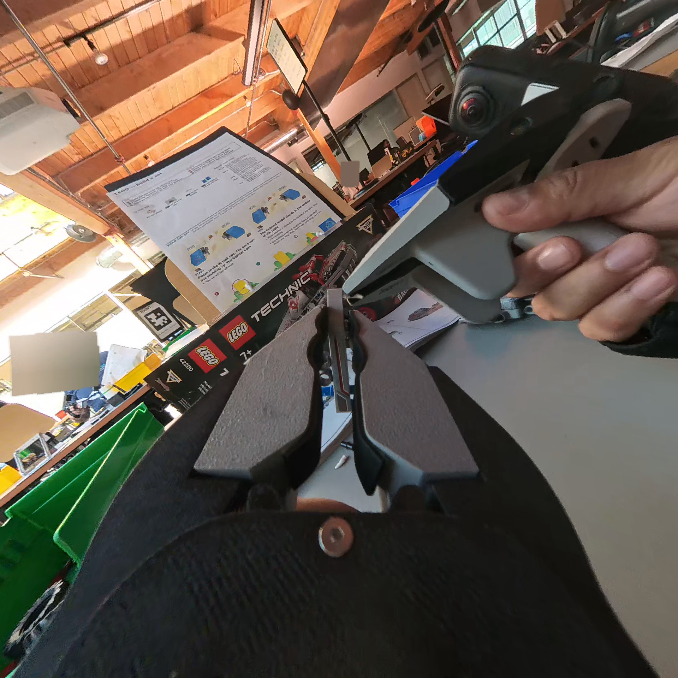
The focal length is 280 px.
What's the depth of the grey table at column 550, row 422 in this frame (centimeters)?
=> 16.3
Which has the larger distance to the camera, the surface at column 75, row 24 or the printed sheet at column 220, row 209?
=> surface at column 75, row 24
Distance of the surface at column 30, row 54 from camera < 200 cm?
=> no
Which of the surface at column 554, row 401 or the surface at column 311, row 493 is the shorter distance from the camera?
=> surface at column 554, row 401
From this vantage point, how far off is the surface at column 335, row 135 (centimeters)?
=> 211.4
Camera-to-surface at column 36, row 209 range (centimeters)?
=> 453.5
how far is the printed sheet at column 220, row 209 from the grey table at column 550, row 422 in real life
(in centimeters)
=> 57.0
